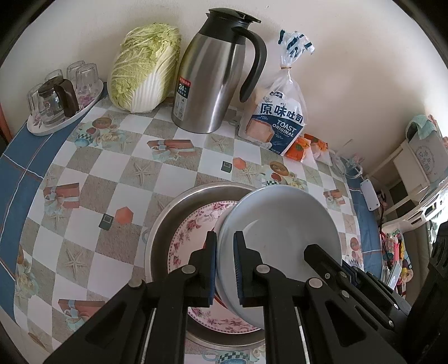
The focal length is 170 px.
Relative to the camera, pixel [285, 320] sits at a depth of 46 mm.
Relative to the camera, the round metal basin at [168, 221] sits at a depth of 202 mm.
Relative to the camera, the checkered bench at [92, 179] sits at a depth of 239 mm.
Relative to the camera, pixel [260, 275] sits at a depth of 72 mm.
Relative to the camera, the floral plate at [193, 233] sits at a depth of 221 mm.
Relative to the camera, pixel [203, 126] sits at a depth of 359 mm.
